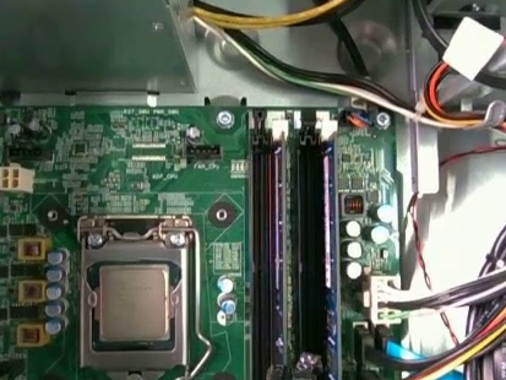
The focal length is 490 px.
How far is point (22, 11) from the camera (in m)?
0.144
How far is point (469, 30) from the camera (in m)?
0.149
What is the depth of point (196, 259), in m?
0.214
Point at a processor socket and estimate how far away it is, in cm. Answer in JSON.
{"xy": [136, 307], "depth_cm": 20.8}
